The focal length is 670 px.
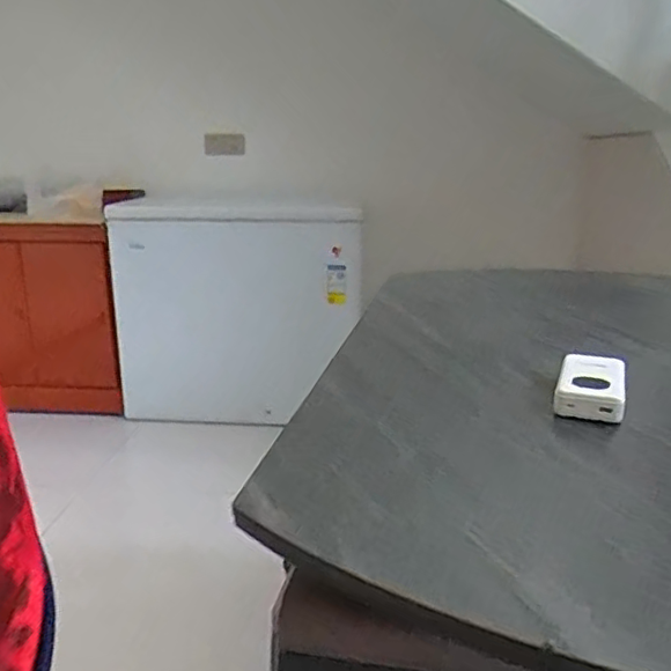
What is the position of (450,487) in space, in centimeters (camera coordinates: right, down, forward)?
(9.4, 12.4, 54.8)

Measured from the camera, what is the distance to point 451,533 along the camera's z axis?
48.6 cm

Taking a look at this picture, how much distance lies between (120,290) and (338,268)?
2.633 ft

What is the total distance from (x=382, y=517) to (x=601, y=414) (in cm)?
29.3

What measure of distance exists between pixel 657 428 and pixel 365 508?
328mm

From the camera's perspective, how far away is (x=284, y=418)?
7.819 ft

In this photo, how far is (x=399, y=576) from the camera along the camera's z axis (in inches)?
17.43

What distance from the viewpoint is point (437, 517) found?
1.670ft

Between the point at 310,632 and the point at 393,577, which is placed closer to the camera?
the point at 393,577

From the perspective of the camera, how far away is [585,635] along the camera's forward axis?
15.25 inches

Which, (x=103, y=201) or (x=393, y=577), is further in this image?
(x=103, y=201)

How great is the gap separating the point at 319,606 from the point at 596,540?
0.731ft

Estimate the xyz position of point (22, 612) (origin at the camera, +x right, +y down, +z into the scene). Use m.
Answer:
(-0.104, 0.092, 0.222)

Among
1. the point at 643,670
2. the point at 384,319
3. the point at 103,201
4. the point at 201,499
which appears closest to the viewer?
the point at 643,670

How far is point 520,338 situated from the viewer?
0.97 m

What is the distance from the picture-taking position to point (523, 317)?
105.7cm

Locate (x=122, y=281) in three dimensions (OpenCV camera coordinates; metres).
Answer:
(-0.794, -0.200, 2.493)

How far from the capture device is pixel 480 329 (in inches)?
41.79

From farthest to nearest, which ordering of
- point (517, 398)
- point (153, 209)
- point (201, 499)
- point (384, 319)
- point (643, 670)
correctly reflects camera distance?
point (153, 209)
point (201, 499)
point (384, 319)
point (517, 398)
point (643, 670)

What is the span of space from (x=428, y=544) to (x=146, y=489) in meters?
1.64

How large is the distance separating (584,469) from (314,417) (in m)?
0.26

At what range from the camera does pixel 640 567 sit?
0.44m

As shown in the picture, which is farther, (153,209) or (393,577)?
(153,209)
